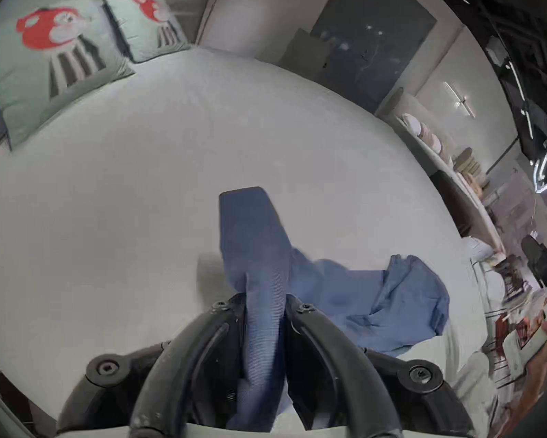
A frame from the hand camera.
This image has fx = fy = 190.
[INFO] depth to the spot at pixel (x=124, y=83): 35 centimeters
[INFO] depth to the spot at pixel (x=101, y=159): 21 centimeters
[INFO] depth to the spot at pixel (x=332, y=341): 6 centimeters
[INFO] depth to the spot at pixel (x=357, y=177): 45 centimeters
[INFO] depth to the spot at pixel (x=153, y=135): 28 centimeters
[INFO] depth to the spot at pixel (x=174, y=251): 20 centimeters
